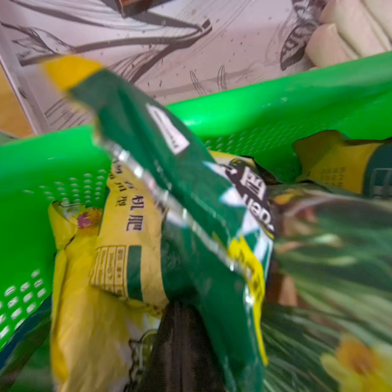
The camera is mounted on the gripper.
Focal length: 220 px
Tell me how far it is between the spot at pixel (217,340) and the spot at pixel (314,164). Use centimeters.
14.1
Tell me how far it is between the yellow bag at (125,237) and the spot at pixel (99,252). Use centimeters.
1.3
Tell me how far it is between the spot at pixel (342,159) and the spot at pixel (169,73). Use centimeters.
14.8
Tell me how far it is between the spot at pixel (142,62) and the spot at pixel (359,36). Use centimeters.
20.4
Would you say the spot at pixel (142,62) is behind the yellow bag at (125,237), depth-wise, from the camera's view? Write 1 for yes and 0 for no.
1
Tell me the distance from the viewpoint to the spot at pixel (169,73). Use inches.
7.5
